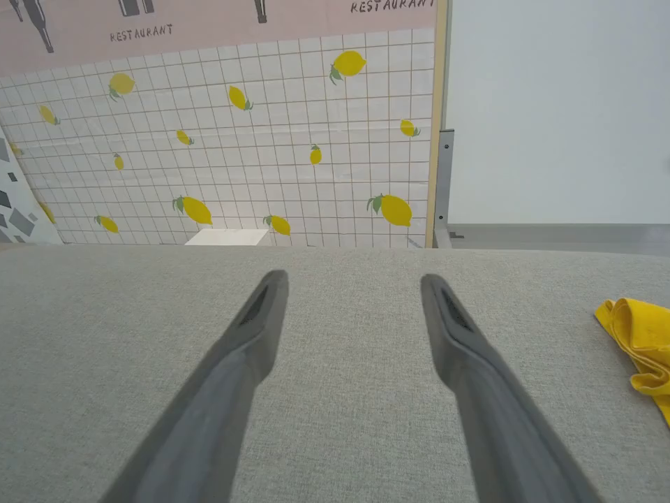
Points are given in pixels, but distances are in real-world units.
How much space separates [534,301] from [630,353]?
8.9 centimetres

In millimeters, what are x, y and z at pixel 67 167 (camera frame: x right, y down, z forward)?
(-838, -264, 1072)

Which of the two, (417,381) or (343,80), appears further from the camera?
(343,80)

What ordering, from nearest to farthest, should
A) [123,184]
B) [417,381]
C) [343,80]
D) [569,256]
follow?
[417,381] → [569,256] → [343,80] → [123,184]

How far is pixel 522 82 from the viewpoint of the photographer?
891mm

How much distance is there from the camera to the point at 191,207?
1.062 metres

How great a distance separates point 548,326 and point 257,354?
0.946ft

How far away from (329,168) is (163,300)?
63.1 centimetres

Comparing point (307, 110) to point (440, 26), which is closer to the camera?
point (440, 26)

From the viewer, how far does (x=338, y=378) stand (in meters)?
0.257

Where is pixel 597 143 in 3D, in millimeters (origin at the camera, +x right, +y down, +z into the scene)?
(730, -300, 928)

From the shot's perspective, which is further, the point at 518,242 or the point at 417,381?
the point at 518,242

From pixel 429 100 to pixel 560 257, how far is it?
527 mm

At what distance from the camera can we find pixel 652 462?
187 millimetres

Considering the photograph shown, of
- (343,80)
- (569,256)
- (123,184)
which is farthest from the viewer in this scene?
(123,184)

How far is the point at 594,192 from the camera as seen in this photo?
994 mm

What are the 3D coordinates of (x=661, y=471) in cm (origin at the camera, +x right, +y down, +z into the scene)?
(18.6, 12.6, 18.3)

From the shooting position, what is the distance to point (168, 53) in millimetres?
838

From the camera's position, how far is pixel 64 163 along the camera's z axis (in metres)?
1.065

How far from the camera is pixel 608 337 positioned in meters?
0.273

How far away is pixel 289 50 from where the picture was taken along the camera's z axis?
78.9 cm

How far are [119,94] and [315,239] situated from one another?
2.160 feet

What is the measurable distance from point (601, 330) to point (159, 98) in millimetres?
1035
